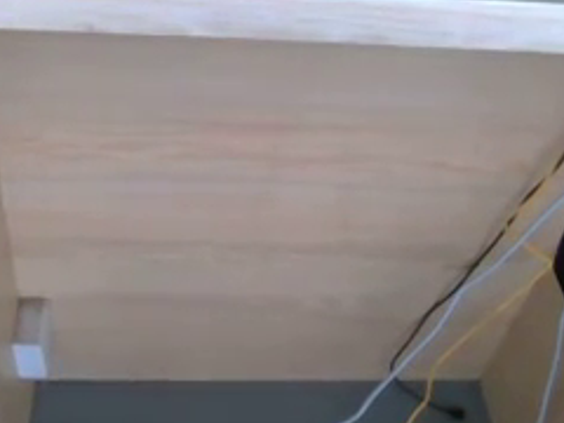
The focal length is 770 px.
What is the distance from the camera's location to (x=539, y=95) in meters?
0.904

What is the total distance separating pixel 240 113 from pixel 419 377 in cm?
59.8

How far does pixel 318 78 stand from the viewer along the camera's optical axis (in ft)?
2.794

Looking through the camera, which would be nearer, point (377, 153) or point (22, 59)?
point (22, 59)

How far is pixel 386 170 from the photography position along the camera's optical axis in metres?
0.953

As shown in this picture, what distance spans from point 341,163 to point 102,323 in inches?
16.30

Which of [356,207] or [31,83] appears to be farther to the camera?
[356,207]

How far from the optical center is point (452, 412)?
1238mm

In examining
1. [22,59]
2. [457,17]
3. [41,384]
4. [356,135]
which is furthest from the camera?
[41,384]

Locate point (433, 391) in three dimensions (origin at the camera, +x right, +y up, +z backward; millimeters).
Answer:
(239, -287, -1257)

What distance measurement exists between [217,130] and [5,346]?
0.369 metres

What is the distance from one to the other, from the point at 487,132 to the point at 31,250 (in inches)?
22.18

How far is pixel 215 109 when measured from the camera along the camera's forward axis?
2.825ft

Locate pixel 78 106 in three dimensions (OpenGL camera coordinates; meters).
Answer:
(-0.215, 0.110, -0.835)

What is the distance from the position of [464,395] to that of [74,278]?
643 mm

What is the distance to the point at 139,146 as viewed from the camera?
88.1cm

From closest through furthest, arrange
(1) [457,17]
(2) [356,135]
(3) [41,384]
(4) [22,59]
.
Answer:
(1) [457,17] → (4) [22,59] → (2) [356,135] → (3) [41,384]

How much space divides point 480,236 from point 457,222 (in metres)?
0.046

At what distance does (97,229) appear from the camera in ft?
3.152

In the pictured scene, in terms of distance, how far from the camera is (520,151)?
957 millimetres

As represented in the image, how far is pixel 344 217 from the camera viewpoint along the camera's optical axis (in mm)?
999

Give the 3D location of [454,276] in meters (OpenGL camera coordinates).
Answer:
(0.235, -0.091, -1.103)

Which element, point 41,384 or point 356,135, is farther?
point 41,384
